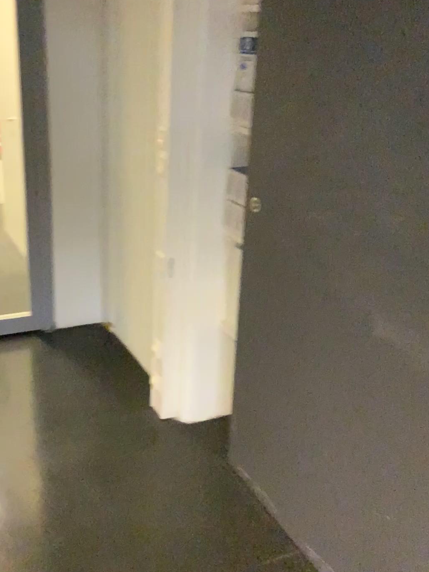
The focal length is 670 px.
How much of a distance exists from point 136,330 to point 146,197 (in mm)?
687

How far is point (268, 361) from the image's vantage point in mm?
2252

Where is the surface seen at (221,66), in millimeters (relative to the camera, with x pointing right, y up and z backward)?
(24, 788, -2380)

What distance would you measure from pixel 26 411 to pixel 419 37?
7.14 feet

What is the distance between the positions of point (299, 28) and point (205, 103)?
619 millimetres

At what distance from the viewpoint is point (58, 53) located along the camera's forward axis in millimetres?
3180

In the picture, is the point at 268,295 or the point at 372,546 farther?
the point at 268,295

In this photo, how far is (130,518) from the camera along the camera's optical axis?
2296mm

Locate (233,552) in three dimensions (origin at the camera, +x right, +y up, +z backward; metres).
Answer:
(0.06, -0.85, -2.18)

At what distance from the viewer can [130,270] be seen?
3271 mm

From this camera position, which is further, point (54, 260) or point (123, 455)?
point (54, 260)

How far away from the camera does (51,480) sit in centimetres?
245

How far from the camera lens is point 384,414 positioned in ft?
5.71

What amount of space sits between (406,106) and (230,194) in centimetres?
109

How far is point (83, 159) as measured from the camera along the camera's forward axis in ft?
11.2

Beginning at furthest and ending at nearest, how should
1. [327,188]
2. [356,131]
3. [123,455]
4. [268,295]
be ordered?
[123,455] → [268,295] → [327,188] → [356,131]

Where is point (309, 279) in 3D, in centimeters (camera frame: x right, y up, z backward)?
(28, 2, -197)

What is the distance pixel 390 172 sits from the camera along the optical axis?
1611 millimetres

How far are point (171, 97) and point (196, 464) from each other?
4.57ft

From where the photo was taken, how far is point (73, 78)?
3.25 meters

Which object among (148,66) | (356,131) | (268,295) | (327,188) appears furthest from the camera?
(148,66)

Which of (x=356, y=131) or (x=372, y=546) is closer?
(x=356, y=131)

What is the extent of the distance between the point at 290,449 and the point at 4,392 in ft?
4.80
